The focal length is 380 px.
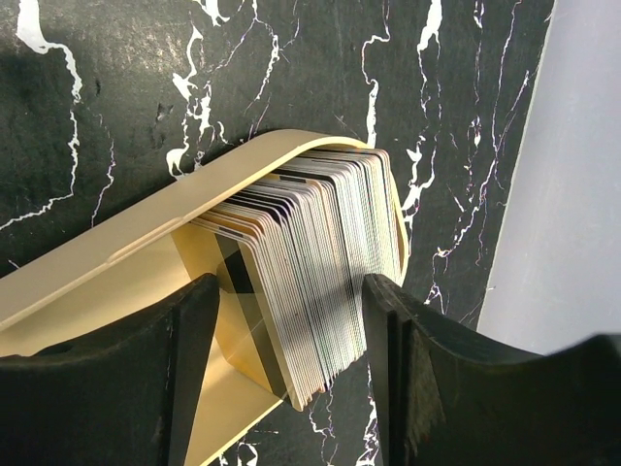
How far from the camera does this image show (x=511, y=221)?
333 millimetres

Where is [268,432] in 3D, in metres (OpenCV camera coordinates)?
(-0.027, 0.123, 0.238)

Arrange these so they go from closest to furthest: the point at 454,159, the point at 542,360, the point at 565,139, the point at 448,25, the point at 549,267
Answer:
the point at 542,360, the point at 448,25, the point at 454,159, the point at 565,139, the point at 549,267

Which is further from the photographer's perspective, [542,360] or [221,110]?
[221,110]

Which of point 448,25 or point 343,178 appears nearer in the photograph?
point 343,178

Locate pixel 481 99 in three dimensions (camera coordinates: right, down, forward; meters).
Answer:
(0.108, -0.087, 0.239)

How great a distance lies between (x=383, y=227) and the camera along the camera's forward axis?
0.486 feet

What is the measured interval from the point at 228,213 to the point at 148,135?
0.159 feet

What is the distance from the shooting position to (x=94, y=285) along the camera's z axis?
151 millimetres

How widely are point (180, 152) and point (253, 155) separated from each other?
0.033m

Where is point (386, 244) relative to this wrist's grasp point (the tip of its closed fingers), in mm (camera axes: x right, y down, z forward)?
(38, -14, 3)

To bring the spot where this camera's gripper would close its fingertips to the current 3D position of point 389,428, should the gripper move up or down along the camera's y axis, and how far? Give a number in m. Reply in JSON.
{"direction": "down", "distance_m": 0.036}

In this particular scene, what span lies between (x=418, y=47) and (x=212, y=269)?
15.6 centimetres

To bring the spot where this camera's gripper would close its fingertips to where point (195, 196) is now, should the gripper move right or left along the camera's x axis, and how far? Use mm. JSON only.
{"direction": "left", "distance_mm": 31}

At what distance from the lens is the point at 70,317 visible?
15.2 centimetres

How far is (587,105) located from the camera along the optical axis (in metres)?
0.280

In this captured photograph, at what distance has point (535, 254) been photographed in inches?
13.09

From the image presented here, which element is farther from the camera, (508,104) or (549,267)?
(549,267)

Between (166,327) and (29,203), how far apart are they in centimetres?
8.3

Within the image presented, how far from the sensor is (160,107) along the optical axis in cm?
14.4

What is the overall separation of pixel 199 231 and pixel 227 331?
0.054 metres

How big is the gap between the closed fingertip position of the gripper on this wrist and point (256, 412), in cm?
6.5

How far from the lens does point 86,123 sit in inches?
5.24

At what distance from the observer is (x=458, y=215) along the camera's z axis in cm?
26.6

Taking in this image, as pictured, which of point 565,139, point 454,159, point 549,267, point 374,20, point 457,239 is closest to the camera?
point 374,20

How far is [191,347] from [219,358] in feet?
0.277

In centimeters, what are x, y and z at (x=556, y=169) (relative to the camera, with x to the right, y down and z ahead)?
(19.9, -5.4, 30.6)
